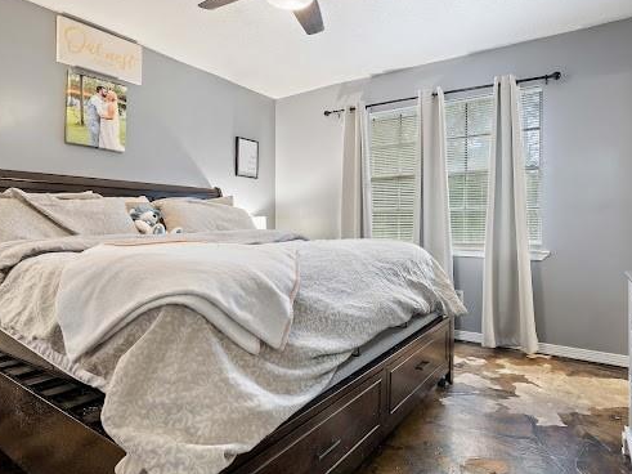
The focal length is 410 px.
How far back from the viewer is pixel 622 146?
2893mm

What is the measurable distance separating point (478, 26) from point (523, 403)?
8.22 feet

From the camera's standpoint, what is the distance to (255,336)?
1.04 m

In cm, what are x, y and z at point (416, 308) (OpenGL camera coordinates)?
(47, -34, -199)

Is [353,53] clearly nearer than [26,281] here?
No

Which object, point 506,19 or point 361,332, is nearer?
point 361,332

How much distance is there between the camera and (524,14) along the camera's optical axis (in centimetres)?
279

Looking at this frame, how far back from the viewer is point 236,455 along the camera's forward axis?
3.02 feet

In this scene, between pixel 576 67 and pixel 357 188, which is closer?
pixel 576 67

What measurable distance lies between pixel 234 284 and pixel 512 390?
2.11 meters

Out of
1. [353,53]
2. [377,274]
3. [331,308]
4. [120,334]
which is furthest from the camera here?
[353,53]

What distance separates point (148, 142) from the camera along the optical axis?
3.28 metres

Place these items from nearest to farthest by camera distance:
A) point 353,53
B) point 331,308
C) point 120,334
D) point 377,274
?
point 120,334, point 331,308, point 377,274, point 353,53

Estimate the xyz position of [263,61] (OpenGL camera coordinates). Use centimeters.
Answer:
(-47, 155, -354)

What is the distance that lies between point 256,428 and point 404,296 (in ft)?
3.61

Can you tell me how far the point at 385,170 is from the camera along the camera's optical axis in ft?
13.0

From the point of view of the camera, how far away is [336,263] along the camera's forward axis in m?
1.59

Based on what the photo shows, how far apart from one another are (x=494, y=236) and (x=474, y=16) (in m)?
1.61

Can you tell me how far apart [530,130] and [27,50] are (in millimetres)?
3594

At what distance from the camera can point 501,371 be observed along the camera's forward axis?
2.79 meters

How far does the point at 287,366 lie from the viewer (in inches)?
45.1

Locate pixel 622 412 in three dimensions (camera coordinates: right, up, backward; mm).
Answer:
(1565, -896, -2199)

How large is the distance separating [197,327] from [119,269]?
0.31 meters
